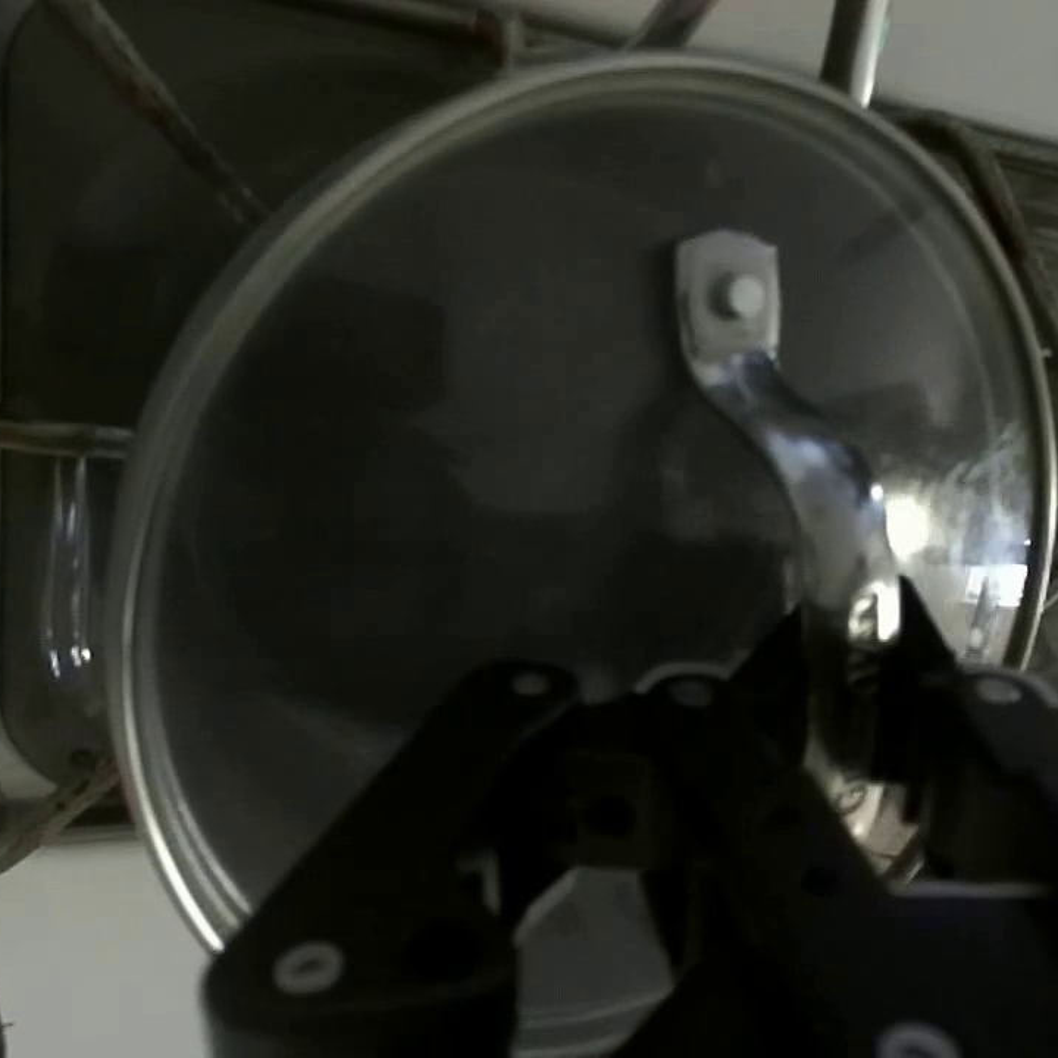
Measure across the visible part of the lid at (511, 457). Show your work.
Actual size: about 15.0 cm
Endpoints: (115, 597), (1011, 281)
Size in the image = sqrt((1011 - 115)^2 + (597 - 281)^2) = 950 px
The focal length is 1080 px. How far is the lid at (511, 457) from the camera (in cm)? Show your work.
Distance from the camera = focal length * actual size / size in the image = 1080 * 15.0 / 950 = 17.1 cm
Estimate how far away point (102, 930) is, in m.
0.29
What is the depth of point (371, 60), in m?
0.27
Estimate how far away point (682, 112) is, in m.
0.16
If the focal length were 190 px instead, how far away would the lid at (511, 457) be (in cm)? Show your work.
Distance from the camera = focal length * actual size / size in the image = 190 * 15.0 / 950 = 3.0 cm
